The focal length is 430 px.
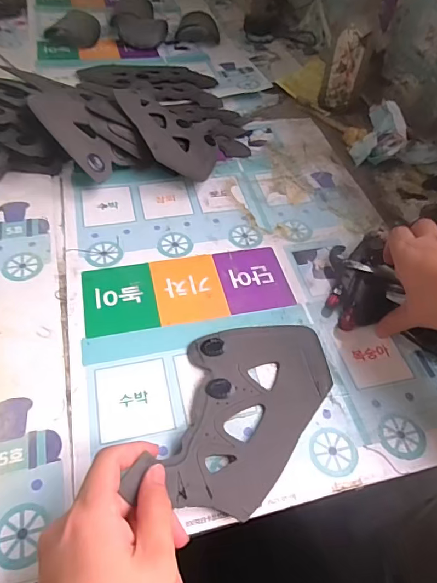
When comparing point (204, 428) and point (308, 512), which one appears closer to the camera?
point (204, 428)

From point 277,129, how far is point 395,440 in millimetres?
494

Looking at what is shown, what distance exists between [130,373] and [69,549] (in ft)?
0.561

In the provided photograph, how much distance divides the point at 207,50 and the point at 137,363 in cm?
70.4

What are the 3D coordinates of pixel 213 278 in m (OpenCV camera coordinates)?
(-0.006, -0.015, 0.463)

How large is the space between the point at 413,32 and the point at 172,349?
64.1 centimetres

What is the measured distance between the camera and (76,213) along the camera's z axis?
51.5 cm

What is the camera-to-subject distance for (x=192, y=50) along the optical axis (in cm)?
84.2

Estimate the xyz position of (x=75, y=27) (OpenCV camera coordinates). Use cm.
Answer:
(-26.7, -49.3, 79.4)

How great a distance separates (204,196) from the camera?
1.803ft

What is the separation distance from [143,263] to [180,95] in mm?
367

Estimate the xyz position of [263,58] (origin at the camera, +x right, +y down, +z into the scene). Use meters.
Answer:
(0.088, -0.461, 0.842)

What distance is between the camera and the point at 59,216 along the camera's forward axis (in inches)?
20.01

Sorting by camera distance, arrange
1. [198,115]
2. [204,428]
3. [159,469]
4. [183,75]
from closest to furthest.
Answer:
[159,469], [204,428], [198,115], [183,75]

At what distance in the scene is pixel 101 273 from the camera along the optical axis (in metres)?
0.459

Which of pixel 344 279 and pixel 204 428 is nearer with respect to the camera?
pixel 204 428

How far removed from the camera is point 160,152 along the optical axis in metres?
0.525

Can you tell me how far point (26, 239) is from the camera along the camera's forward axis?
1.571ft

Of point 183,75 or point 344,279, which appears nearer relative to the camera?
point 344,279

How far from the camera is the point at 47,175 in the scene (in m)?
0.550

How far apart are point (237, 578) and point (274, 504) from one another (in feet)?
1.304

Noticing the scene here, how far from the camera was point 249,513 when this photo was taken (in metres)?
0.307

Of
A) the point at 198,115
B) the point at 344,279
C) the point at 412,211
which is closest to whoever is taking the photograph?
the point at 344,279
